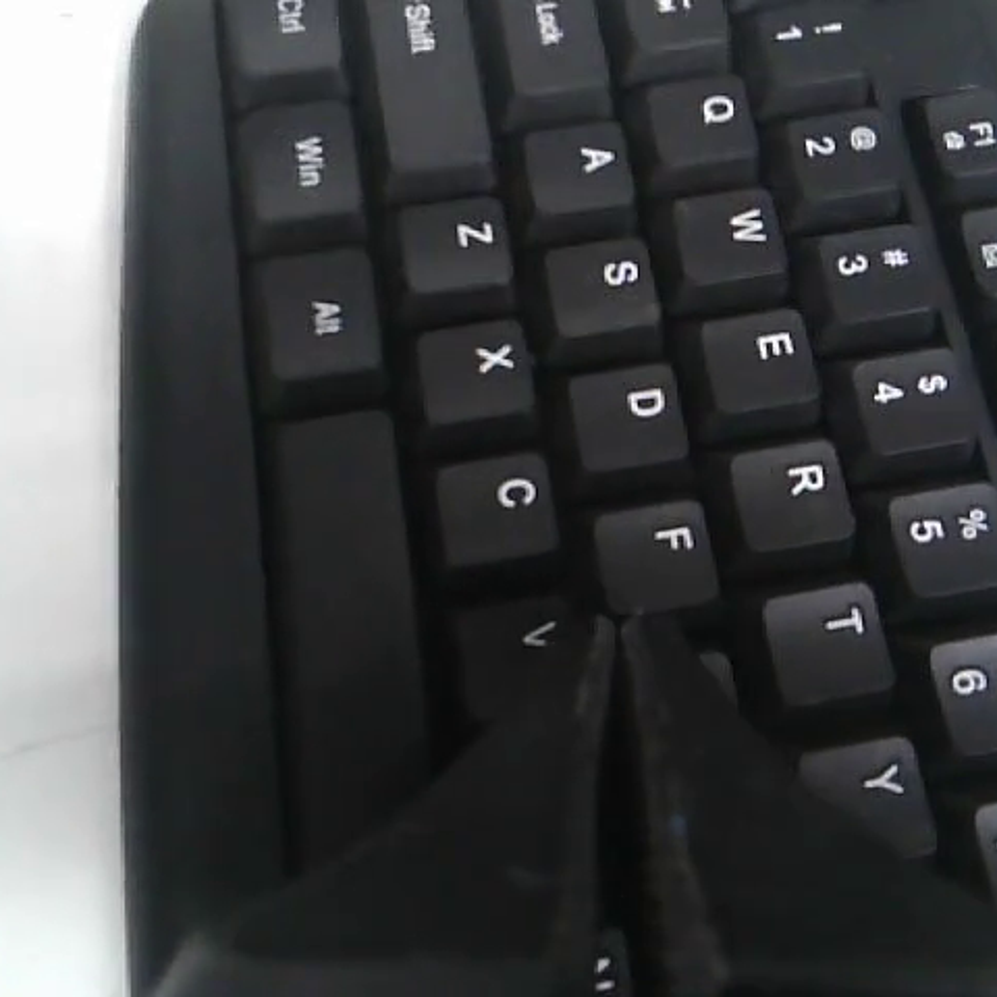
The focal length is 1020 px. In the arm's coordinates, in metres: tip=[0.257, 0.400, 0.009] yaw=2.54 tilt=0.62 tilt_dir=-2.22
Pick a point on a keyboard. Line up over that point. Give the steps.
Keyboard: pixel (725, 316)
Where the gripper would land: (613, 745)
Error right in the image ≈ 0.016 m
Error up in the image ≈ 0.058 m
Image right, in the arm's axes = (cos(yaw), sin(yaw)) = (cos(2.54), sin(2.54)) = (-0.824, 0.566)
Image up, in the arm's axes = (-sin(yaw), cos(yaw)) = (-0.566, -0.824)
Move = error right × image right + error up × image up = 0.016 × (-0.824, 0.566) + 0.058 × (-0.566, -0.824) = (-0.046, -0.039) m
Goal = tip + move = (0.257, 0.400) + (-0.046, -0.039) = (0.211, 0.361) m
Length of the move = √((-0.046)² + (-0.039)²) = 0.060 m
Lined up already (within 0.02 m)? 0.060 ≥ 0.02, so no
